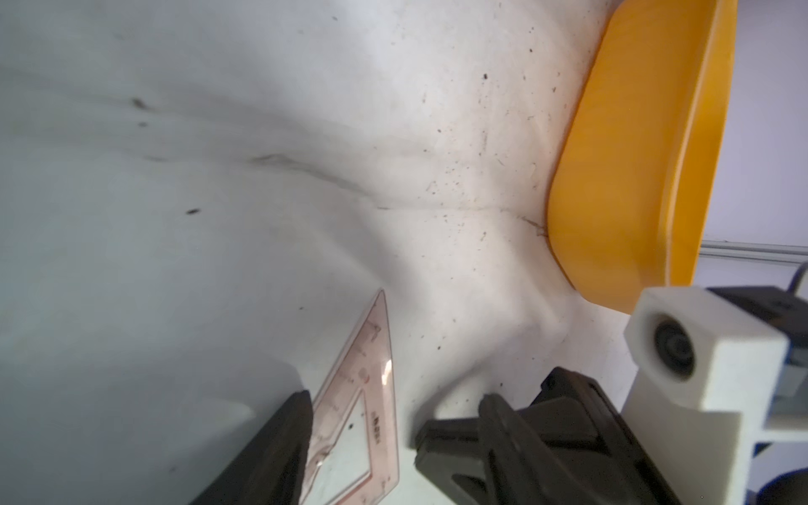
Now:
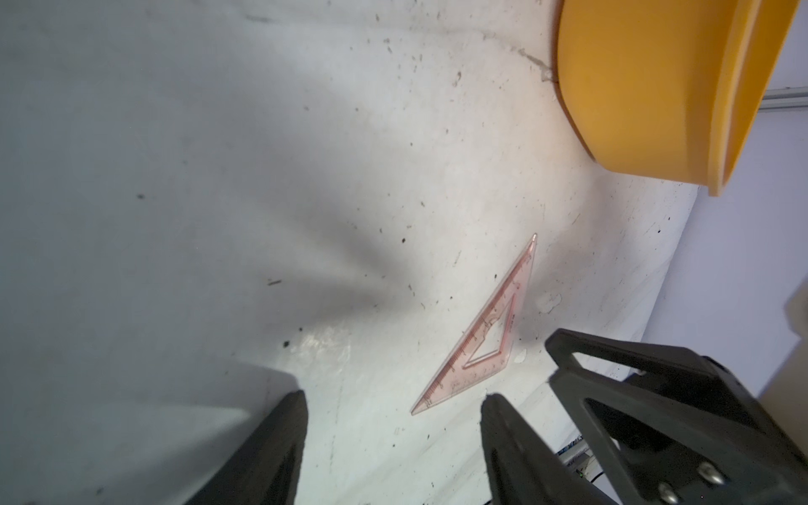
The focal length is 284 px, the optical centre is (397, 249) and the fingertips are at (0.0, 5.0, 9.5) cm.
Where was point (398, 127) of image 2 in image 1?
[445, 267]
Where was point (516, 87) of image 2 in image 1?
[520, 240]
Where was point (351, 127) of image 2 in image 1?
[418, 268]
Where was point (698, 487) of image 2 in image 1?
out of view
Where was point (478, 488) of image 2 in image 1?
out of view
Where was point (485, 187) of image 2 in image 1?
[496, 309]
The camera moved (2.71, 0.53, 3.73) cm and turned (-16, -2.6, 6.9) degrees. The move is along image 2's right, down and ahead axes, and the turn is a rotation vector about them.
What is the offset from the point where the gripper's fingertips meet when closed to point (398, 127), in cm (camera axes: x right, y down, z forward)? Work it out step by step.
Match in image 1: (445, 267)
Lens distortion: small
Without the rotation = (445, 267) rotated by (16, 2.6, -6.9) degrees = (457, 180)
Parallax in x = 457 - 398 = 59 px
Pixels from centre = 457 - 397 = 60 px
Depth = (focal length · move right - pixels from centre · move ahead) / parallax = (284 · 2.71 - 60 · 3.73) / 59 = (769.64 - 223.8) / 59 = 545.84 / 59 = 9.3 cm
Right of the camera ≈ 0.0 cm
Down from the camera ≈ -3.7 cm
From the fingertips = (right, down, depth) - fingertips = (0.0, -3.7, 9.3) - (0.0, 5.0, 9.5) = (0.0, -8.7, -0.2) cm
Would the fingertips close on that exact spot? no
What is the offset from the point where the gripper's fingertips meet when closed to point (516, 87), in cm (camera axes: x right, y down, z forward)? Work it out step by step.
Match in image 1: (520, 240)
Lens distortion: small, but non-square pixels can throw off triangulation
Estimated depth ≈ 12.8 cm
Right of the camera ≈ 5.4 cm
Down from the camera ≈ -6.8 cm
From the fingertips = (right, down, depth) - fingertips = (5.4, -6.8, 12.8) - (0.0, 5.0, 9.5) = (5.4, -11.8, 3.3) cm
Would the fingertips close on that exact spot? no
